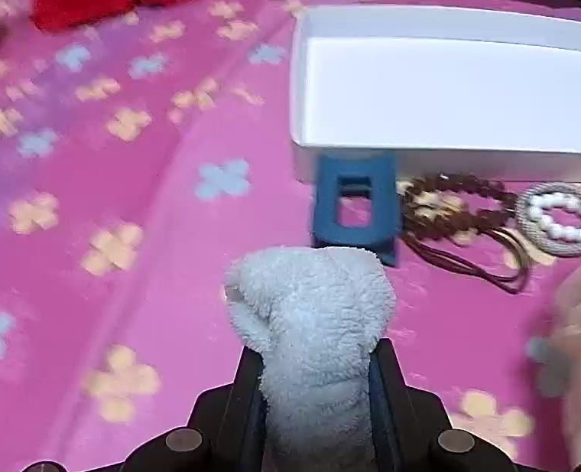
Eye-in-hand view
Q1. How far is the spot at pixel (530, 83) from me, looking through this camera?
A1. 36 centimeters.

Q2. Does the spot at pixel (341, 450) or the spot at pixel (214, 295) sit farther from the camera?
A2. The spot at pixel (214, 295).

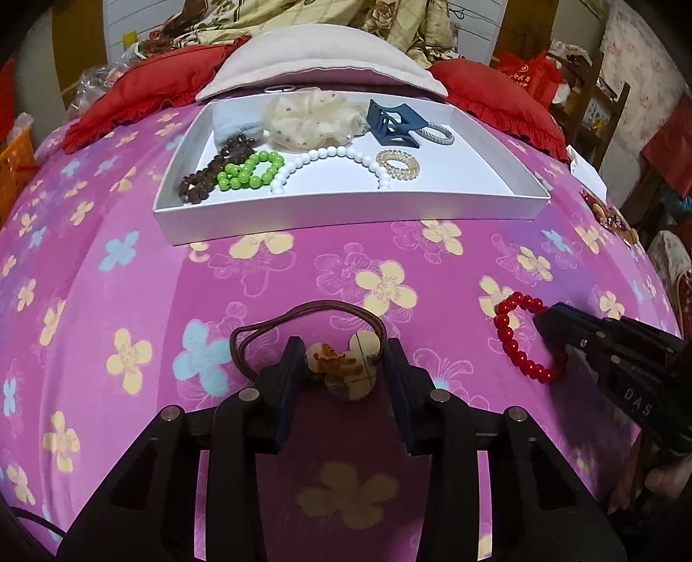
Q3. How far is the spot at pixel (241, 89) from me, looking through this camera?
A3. 33 centimeters.

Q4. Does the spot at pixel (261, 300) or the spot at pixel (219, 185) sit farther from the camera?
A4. The spot at pixel (219, 185).

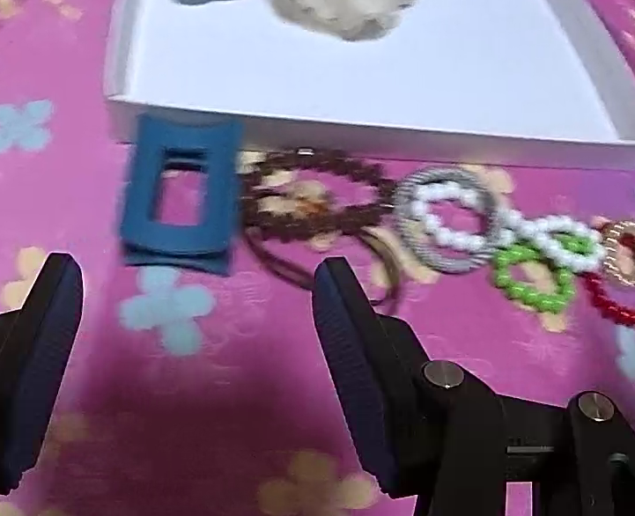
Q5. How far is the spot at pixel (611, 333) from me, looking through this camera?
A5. 27 centimeters.

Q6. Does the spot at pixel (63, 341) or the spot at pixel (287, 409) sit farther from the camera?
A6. The spot at pixel (287, 409).

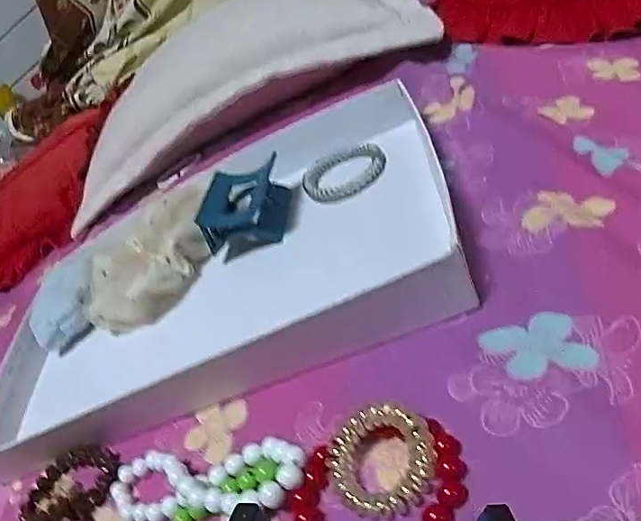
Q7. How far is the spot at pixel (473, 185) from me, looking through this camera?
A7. 29 centimeters.

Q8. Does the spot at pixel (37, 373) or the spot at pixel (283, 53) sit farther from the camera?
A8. The spot at pixel (283, 53).

